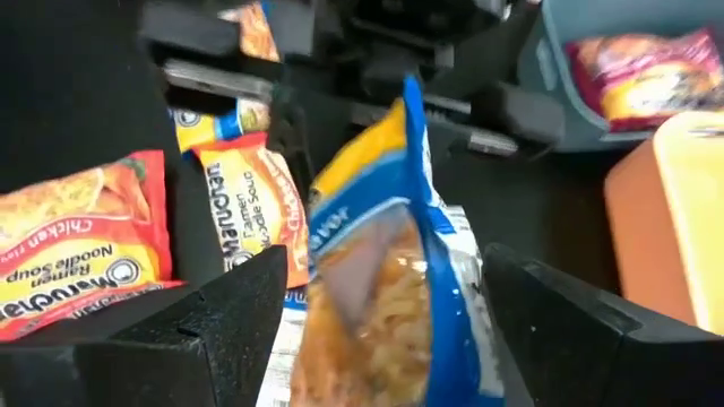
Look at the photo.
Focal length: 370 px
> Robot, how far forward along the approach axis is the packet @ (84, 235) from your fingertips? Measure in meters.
The packet @ (84, 235): 0.141 meters.
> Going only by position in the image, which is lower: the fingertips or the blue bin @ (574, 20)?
The fingertips are lower in the image.
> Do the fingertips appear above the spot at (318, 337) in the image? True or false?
True.
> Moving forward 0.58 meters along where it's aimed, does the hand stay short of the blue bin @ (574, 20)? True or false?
false
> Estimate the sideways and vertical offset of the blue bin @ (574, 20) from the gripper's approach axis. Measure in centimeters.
You'd move 20.0 centimeters right and 9.5 centimeters up.
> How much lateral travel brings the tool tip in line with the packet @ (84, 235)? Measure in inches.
Roughly 8.2 inches left for the packet @ (84, 235).
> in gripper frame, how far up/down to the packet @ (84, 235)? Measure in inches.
Move 2.4 inches down.
